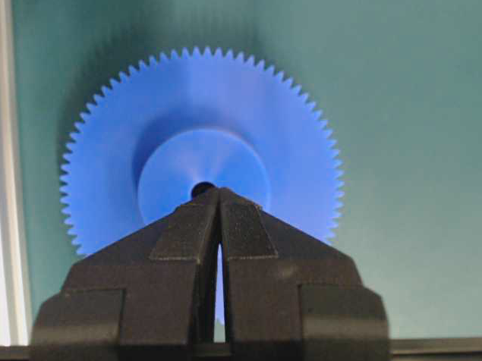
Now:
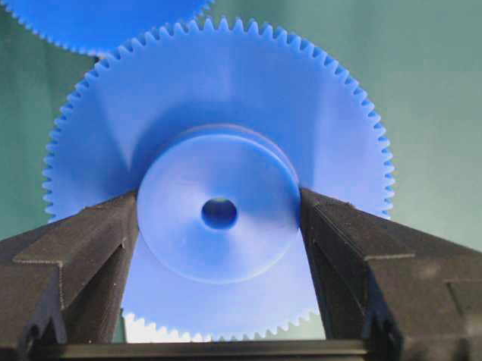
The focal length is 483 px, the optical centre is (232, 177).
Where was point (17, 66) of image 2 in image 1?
out of view
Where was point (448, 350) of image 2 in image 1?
on the gripper
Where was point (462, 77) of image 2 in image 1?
[420, 101]
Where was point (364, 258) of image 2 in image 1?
on the gripper
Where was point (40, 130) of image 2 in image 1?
out of view
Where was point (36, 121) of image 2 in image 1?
out of view
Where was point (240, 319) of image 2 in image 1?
out of view
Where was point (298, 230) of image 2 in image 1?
moved
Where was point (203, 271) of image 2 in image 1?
out of view
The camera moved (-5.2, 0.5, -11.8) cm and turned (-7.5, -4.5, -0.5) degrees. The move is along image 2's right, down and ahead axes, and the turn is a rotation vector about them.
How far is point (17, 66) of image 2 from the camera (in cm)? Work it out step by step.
Same point in image 1: out of view, so can't triangulate
Depth ~ 33.7 cm
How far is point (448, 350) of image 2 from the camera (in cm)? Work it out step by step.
Same point in image 1: it moves with the camera, so can't triangulate
Depth ~ 7.7 cm
